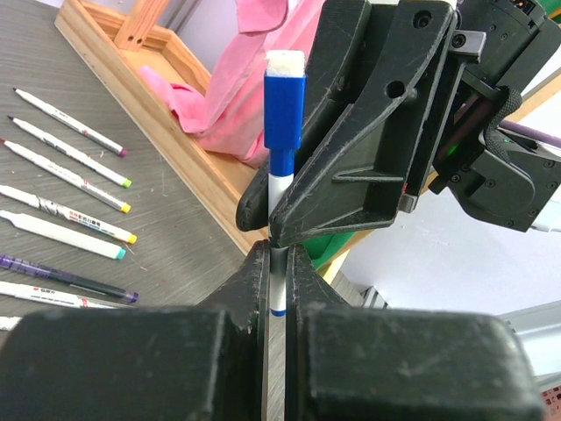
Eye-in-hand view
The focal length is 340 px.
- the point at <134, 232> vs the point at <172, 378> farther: the point at <134, 232>
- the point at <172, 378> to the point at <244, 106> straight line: 501 mm
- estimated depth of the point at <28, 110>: 377 mm
